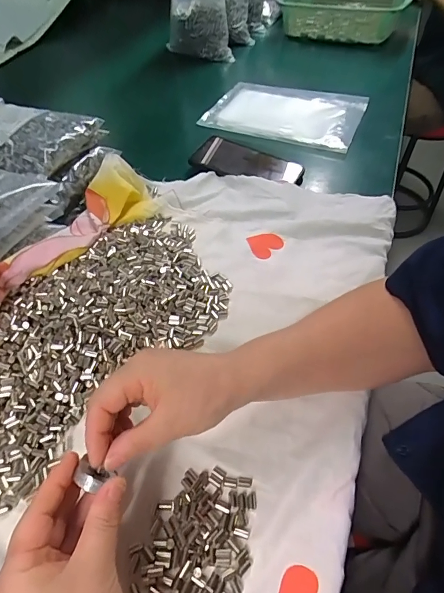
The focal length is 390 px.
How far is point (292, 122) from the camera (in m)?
0.683
